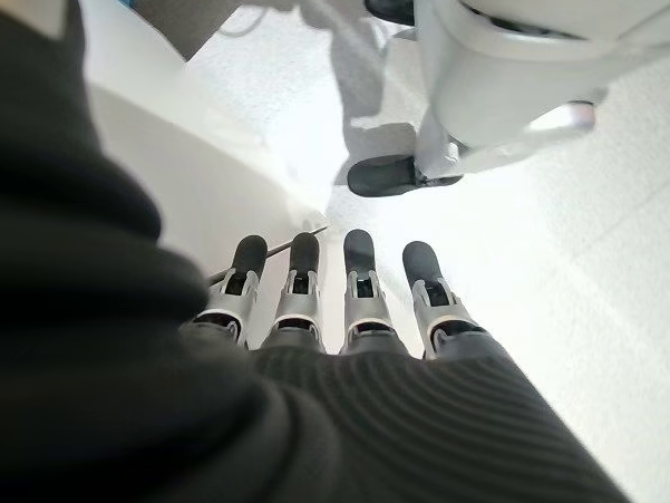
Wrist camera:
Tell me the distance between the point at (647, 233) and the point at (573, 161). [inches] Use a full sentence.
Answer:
distance from the point at (647, 233) to the point at (573, 161) is roughly 6.0 inches
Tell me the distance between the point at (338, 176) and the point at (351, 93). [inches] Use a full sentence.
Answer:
distance from the point at (338, 176) to the point at (351, 93) is roughly 5.5 inches
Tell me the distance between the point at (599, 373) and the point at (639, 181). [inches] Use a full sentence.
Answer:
distance from the point at (599, 373) to the point at (639, 181) is roughly 11.6 inches
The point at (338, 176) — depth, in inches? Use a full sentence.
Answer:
The z-distance from the camera to the point at (338, 176) is 22.2 inches.
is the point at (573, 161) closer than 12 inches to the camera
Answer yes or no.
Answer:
no
